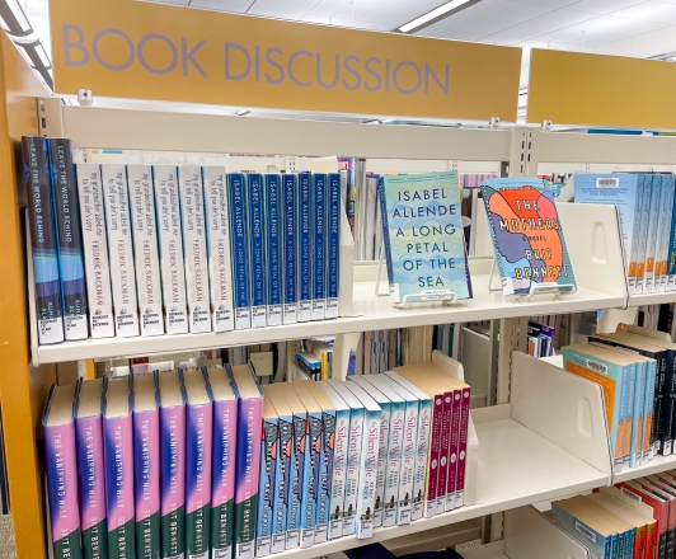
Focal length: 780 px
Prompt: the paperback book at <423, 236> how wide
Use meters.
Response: 0.115 m

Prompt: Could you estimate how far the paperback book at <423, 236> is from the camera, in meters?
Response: 1.166 m

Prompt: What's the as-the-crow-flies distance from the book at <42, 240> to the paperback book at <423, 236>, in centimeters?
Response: 53.9 cm

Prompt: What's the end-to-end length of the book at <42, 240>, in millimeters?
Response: 245 mm

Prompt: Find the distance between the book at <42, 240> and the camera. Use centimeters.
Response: 91.9 cm

